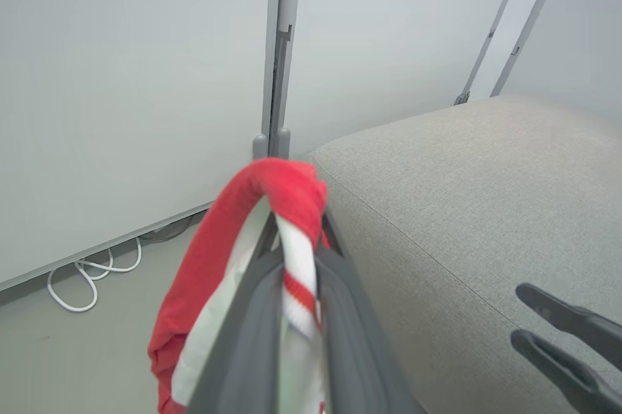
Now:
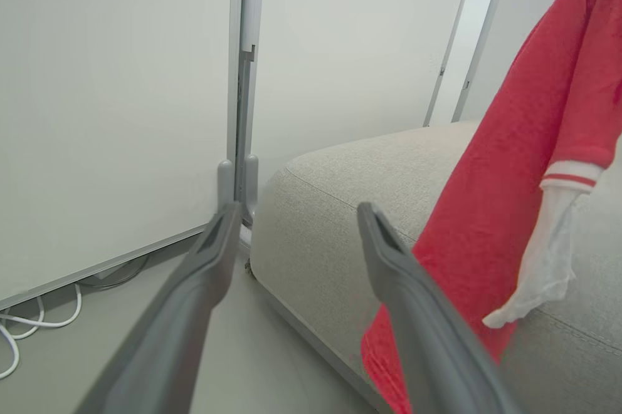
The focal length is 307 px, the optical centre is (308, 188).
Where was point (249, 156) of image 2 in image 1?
[282, 129]
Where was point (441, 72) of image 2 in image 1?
[490, 33]
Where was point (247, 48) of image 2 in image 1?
[284, 28]
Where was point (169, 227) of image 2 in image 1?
[211, 193]
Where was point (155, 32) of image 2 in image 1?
[198, 23]
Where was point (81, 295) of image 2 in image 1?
[140, 246]
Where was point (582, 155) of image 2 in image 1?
moved
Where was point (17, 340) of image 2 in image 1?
[94, 281]
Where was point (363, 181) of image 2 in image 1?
[381, 181]
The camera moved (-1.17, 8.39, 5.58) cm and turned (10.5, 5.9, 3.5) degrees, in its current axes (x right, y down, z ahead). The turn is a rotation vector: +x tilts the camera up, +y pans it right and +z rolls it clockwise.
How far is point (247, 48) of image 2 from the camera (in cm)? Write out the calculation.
In image 1: (284, 28)
Lens distortion: small
With the camera's turn undone = (284, 28) rotated by (-10.5, -5.9, -3.5) degrees = (247, 95)
Disparity in y = 95 - 48 = 47 px
Pixels from centre = 95 - 188 = -93 px
Depth = (focal length · move down - pixels from centre · move ahead) / disparity = (307 · 8.39 - (-93) · 5.58) / 47 = (2575.73 - (-518.94)) / 47 = 3094.67 / 47 = 65.8 cm
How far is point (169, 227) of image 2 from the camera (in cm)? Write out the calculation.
In image 1: (211, 193)
Lens distortion: small
With the camera's turn undone = (211, 193) rotated by (-10.5, -5.9, -3.5) degrees = (175, 259)
Disparity in y = 259 - 227 = 32 px
Pixels from centre = 259 - 188 = 71 px
Depth = (focal length · move down - pixels from centre · move ahead) / disparity = (307 · 8.39 - 71 · 5.58) / 32 = (2575.73 - 396.18) / 32 = 2179.55 / 32 = 68.1 cm
